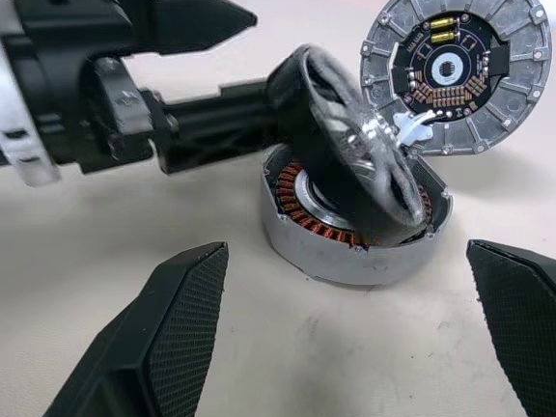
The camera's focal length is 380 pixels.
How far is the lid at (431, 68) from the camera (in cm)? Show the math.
Actual span ≈ 9.1 cm
Opposite edges: (361, 68), (549, 68)
Span in the image = 549 − 361 = 188 px
Depth = focal length × actual span / span in the image = 380 × 9.1 / 188 = 18.4 cm
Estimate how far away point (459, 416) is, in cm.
13.2
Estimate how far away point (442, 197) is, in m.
0.184
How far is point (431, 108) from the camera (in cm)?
20.4
